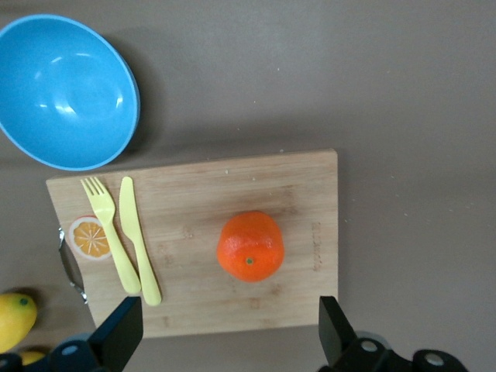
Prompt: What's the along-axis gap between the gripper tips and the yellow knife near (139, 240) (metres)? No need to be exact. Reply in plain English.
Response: In the gripper's forward direction, the gap from the tips to the yellow knife near (139, 240) measures 0.19 metres.

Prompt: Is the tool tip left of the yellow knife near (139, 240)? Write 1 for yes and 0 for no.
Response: 0

